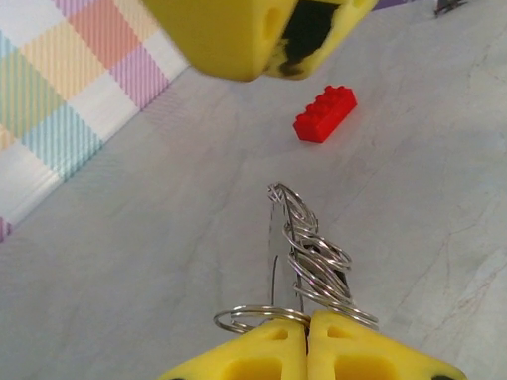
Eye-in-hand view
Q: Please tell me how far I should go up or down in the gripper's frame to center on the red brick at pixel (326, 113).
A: 2.6 cm down
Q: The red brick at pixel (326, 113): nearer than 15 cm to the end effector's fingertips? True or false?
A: false
